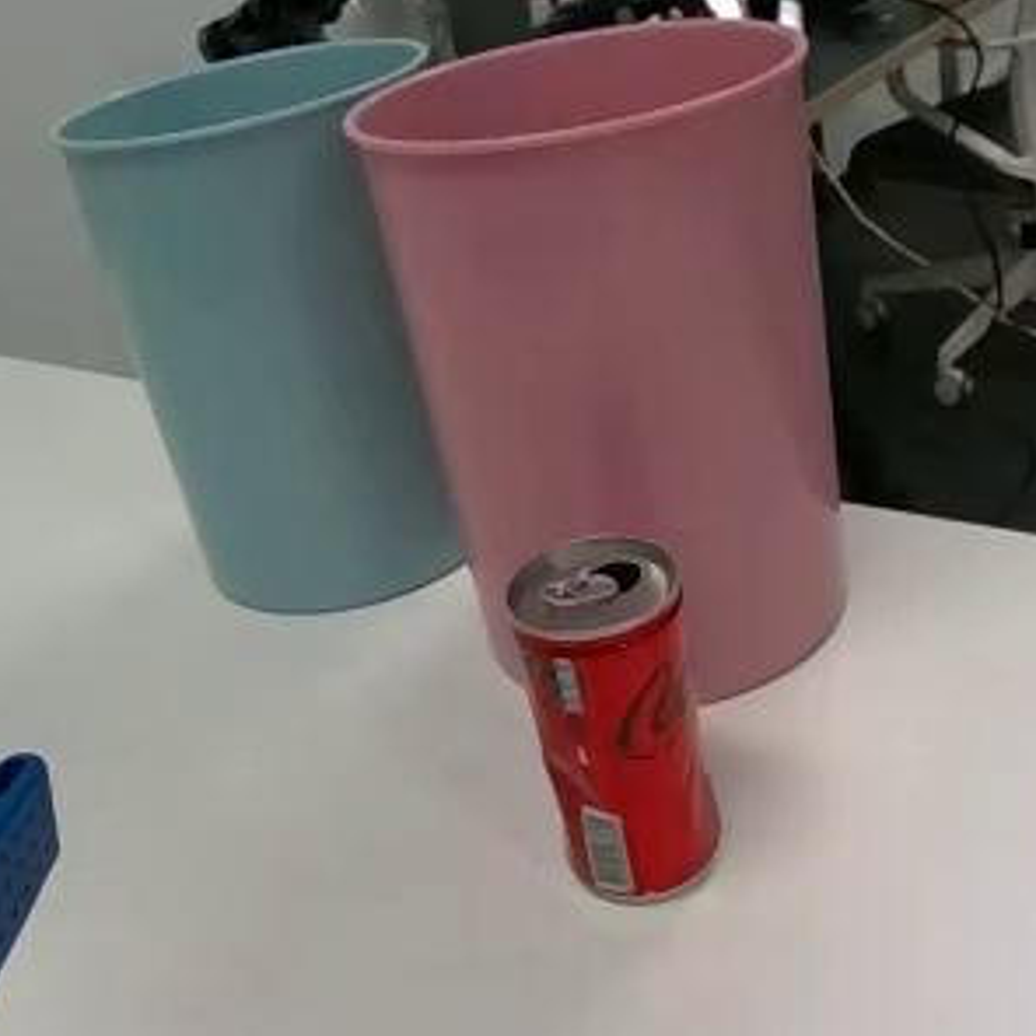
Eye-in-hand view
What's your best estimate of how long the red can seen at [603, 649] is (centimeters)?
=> About 11.1cm, I think.
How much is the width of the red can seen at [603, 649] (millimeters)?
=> Around 47mm, I'd say.
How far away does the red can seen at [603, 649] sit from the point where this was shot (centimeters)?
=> It's about 38.4cm away.
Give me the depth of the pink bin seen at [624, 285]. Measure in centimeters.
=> Its depth is about 43.8cm.
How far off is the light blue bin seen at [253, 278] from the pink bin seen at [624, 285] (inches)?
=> They're about 7.0in apart.
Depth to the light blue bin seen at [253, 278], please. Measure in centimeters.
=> It's 54.4cm away.
